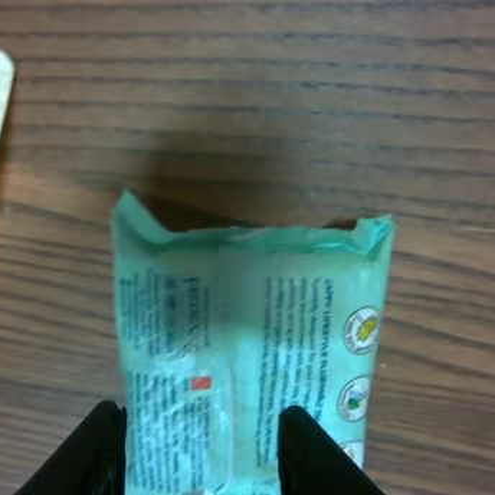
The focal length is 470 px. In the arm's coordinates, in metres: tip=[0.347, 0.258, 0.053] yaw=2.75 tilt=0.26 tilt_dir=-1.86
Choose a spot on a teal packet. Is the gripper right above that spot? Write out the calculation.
Teal packet: at (252, 302)
Going straight down, the gripper lands at: (217, 369)
Error right in the image ≈ 0.009 m
Error up in the image ≈ 0.019 m
Image right, in the arm's axes = (cos(yaw), sin(yaw)) = (cos(2.75), sin(2.75)) = (-0.924, 0.382)
Image up, in the arm's axes = (-sin(yaw), cos(yaw)) = (-0.382, -0.924)
Move = error right * image right + error up * image up = 0.009 * (-0.924, 0.382) + 0.019 * (-0.382, -0.924) = (-0.016, -0.014) m
Target = tip + move = (0.347, 0.258) + (-0.016, -0.014) = (0.331, 0.244) m
Length of the move = sqrt((-0.016)^2 + (-0.014)^2) = 0.021 m
Lined up (within 0.02 m)? 0.021 >= 0.02, so no
